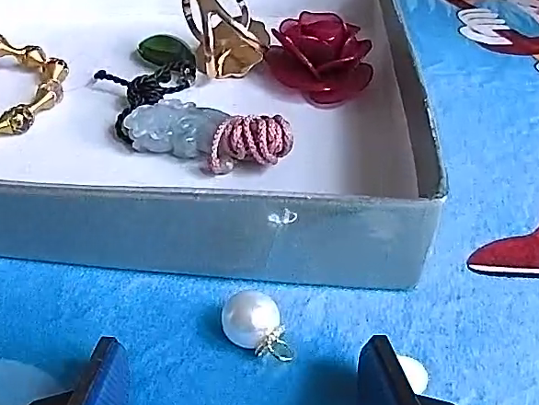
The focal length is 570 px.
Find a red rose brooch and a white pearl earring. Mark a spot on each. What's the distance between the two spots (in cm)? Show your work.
Red rose brooch: pixel (317, 56), depth ≈ 20.3 cm
White pearl earring: pixel (250, 314), depth ≈ 12.9 cm
Gap across the image ≈ 8.5 cm
Depth gap = 20.3 - 12.9 = 7.4 cm
Total distance = √(gap across the image² + depth gap²) = √(8.5² + 7.4²) = 11.3 cm
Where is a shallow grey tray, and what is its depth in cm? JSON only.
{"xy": [189, 231], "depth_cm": 13.6}
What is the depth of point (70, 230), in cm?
14.1
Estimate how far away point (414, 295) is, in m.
0.145
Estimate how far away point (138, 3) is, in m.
0.266
